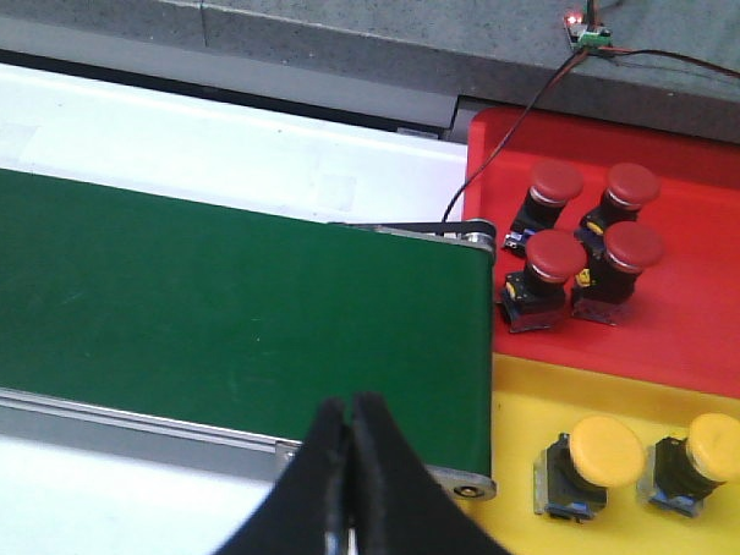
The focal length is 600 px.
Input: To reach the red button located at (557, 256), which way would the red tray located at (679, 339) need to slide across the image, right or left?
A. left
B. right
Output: A
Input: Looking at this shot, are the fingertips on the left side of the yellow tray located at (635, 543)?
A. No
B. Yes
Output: B
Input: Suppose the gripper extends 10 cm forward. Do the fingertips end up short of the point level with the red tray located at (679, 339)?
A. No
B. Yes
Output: B
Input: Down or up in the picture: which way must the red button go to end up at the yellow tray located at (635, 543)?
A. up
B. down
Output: B
